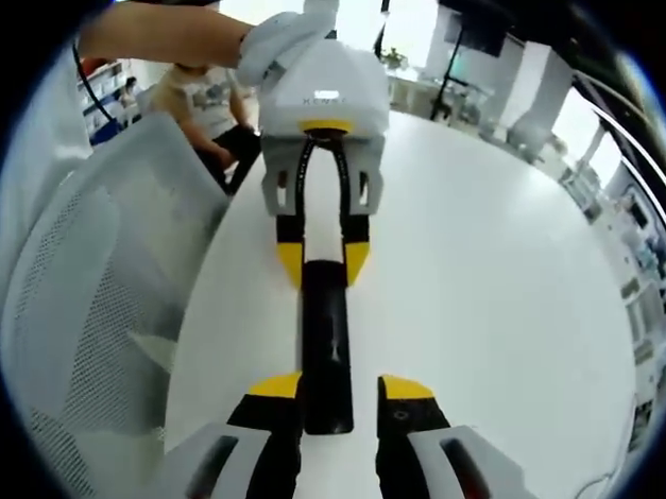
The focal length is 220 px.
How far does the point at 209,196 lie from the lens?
10.40 inches

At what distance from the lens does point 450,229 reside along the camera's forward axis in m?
0.277

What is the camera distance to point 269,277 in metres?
0.214

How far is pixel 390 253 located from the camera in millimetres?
244

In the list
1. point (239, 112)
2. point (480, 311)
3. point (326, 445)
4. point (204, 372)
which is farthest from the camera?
point (239, 112)

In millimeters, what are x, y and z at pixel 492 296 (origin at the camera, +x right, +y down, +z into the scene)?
(193, 54, 219)

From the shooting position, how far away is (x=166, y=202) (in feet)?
0.696

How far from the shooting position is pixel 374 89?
8.7 centimetres

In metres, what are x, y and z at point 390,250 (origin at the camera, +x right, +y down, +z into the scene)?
(0.064, 0.000, 0.246)

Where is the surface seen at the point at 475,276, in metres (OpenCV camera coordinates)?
(0.174, 0.031, 0.234)

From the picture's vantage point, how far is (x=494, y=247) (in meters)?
0.268

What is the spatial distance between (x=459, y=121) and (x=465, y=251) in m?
2.148

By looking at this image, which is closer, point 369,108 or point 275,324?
point 369,108

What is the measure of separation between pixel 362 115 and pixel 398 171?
28.2 cm

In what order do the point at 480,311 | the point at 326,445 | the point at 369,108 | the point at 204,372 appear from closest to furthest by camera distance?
the point at 369,108 < the point at 326,445 < the point at 204,372 < the point at 480,311

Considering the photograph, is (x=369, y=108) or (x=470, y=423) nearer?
(x=369, y=108)

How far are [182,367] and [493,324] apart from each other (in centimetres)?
32.5

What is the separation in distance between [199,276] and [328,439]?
0.650 ft

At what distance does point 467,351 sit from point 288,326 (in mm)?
179

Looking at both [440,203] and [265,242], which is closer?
[265,242]

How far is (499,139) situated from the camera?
159.4 centimetres

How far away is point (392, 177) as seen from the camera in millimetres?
335

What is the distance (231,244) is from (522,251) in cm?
42.4
